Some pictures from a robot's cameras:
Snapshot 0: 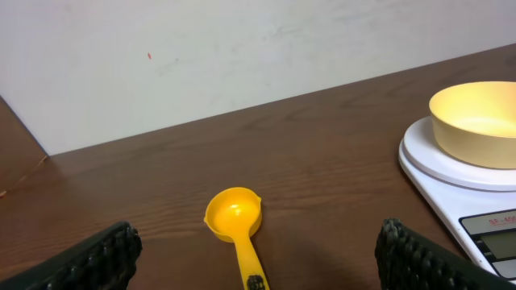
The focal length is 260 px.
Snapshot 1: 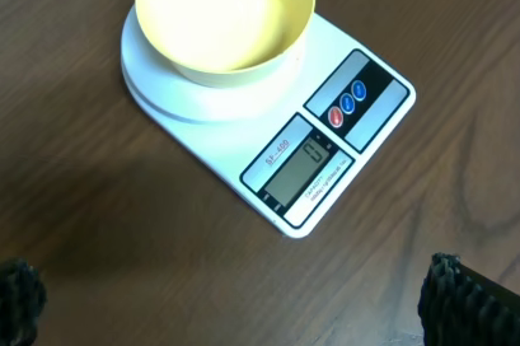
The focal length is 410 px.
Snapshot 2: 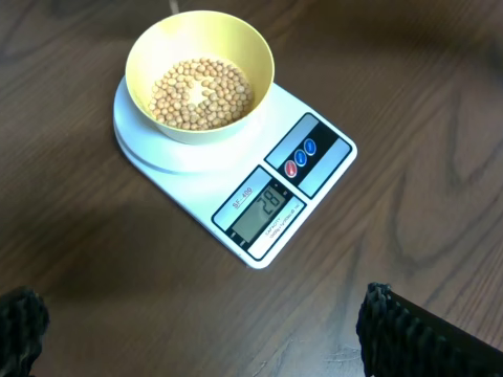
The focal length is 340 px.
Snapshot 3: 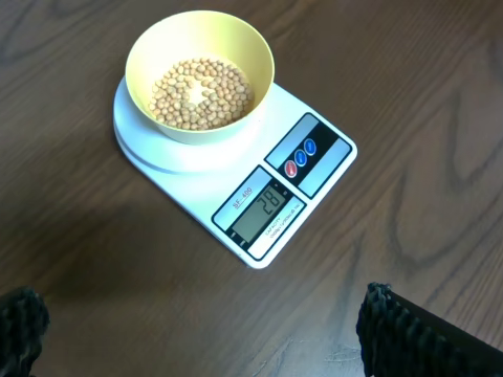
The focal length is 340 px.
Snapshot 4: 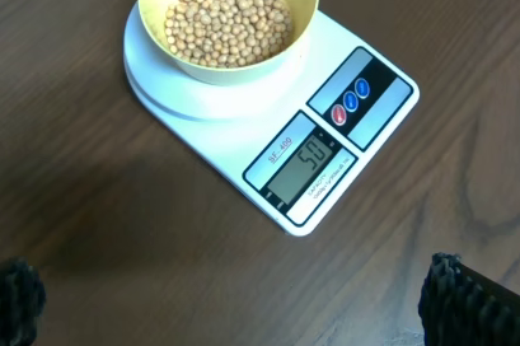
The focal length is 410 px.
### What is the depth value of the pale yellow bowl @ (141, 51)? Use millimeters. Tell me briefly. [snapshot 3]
The pale yellow bowl @ (141, 51) lies at roughly 287mm from the camera.

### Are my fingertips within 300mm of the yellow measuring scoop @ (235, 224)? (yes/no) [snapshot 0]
Yes.

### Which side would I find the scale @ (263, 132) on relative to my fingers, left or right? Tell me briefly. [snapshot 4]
To grasp the scale @ (263, 132), the jaws have to slide right.

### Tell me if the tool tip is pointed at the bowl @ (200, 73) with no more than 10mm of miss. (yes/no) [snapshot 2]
No.

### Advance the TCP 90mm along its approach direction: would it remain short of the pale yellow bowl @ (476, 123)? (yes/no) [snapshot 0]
Yes.

